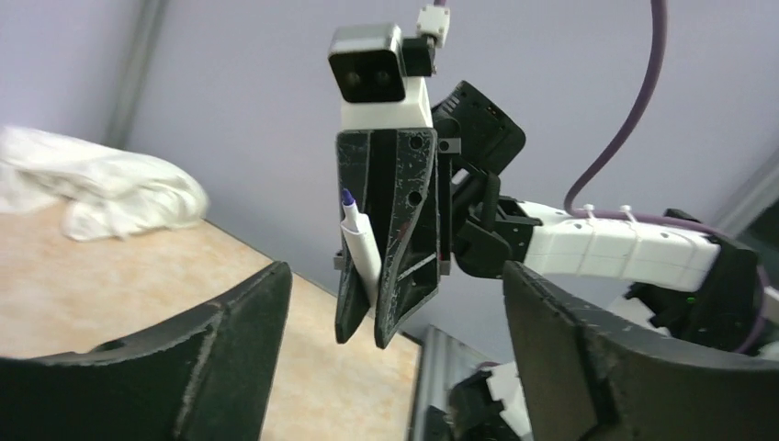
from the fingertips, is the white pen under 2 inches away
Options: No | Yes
Yes

